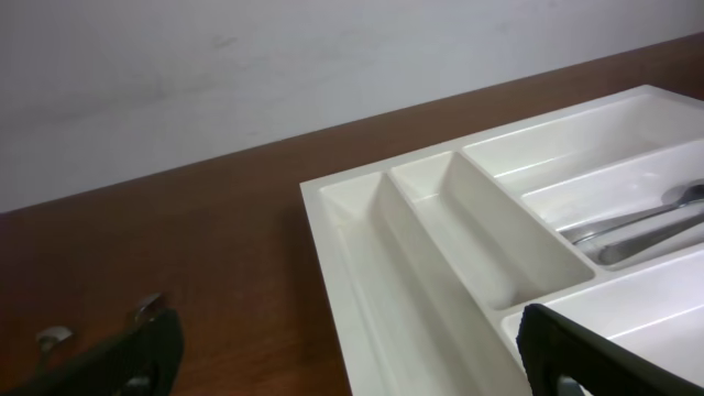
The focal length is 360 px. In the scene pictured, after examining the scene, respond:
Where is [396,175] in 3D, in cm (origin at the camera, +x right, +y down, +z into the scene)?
(4.6, -2.5, 38.3)

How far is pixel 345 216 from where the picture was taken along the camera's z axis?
0.39 m

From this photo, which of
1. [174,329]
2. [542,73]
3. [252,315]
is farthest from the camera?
[542,73]

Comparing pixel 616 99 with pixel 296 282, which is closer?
pixel 296 282

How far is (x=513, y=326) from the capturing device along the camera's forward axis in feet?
0.71

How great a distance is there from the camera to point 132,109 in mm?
533

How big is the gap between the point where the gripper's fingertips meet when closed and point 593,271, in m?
0.21

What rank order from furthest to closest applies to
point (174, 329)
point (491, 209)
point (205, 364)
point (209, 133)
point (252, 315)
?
point (209, 133) → point (491, 209) → point (252, 315) → point (205, 364) → point (174, 329)

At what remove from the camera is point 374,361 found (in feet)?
0.69

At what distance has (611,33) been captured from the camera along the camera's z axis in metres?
0.65

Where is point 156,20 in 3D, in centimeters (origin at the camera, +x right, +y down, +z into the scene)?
(-27.1, -24.6, 48.7)

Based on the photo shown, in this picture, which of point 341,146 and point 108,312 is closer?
point 108,312

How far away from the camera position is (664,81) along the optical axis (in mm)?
533

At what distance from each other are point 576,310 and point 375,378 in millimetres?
136

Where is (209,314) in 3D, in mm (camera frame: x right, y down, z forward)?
(-130, 104, 321)

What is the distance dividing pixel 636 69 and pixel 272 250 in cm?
65.5

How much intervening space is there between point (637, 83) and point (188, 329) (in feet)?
2.29

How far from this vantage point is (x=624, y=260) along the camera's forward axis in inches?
11.22

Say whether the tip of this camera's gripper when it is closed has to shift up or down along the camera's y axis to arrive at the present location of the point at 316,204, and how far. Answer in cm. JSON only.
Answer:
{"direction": "up", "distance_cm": 2.9}

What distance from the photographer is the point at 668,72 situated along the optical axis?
56.0 centimetres

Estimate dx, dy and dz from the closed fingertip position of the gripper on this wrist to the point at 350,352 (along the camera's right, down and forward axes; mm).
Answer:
(-1, 59, 120)

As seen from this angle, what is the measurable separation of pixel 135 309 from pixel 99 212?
0.25 meters

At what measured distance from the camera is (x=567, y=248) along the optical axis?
0.821ft

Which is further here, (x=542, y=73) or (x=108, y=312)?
(x=542, y=73)

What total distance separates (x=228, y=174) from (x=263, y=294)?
26.7 centimetres

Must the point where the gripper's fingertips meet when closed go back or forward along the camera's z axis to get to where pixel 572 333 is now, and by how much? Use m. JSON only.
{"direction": "back", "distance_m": 0.021}

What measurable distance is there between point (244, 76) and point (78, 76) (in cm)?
22.5
